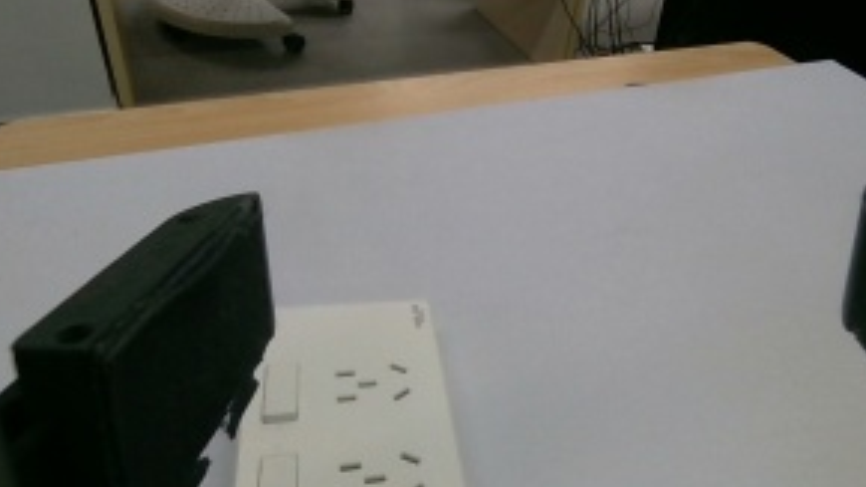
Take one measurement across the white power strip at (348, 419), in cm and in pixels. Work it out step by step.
Real span ≈ 8.3 cm
Endpoints: (243, 419), (449, 419)
Span in the image = 449 − 243 = 206 px
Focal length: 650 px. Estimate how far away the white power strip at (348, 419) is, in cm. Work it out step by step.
Distance from the camera = focal length × real span / span in the image = 650 × 8.3 / 206 = 26.2 cm
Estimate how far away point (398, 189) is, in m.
0.439
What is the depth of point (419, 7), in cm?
243.4
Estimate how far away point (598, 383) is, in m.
0.330
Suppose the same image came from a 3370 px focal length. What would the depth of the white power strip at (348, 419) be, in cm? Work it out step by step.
Distance from the camera = focal length × real span / span in the image = 3370 × 8.3 / 206 = 135.8 cm
